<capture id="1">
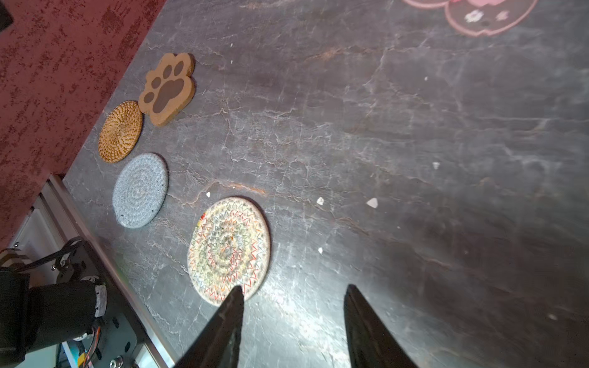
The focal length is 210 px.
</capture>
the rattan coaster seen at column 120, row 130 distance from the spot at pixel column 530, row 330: 52.7cm.
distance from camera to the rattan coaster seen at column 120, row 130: 35.2cm.
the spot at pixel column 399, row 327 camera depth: 16.7cm.
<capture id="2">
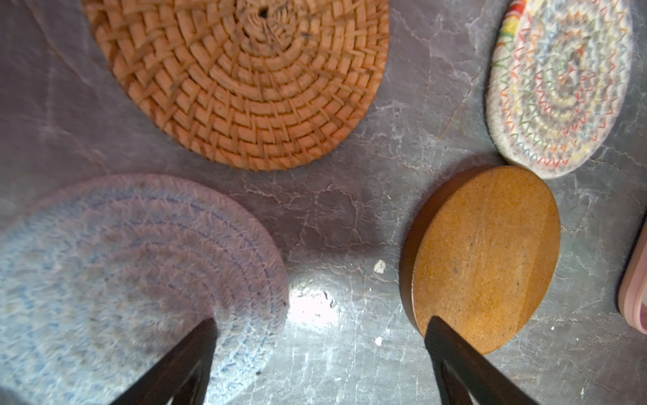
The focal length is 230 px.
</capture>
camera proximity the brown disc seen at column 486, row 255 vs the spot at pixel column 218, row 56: The spot at pixel column 218, row 56.
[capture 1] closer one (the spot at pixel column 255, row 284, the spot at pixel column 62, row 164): The spot at pixel column 255, row 284.
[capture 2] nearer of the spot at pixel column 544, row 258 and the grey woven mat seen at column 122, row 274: The grey woven mat seen at column 122, row 274.
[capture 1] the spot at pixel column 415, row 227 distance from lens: 17.6cm.
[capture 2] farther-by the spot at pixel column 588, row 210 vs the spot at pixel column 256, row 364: 5.7cm.
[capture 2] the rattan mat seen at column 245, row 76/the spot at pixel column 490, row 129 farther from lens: The spot at pixel column 490, row 129.
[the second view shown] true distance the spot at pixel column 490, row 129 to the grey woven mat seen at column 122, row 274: 18.6cm.
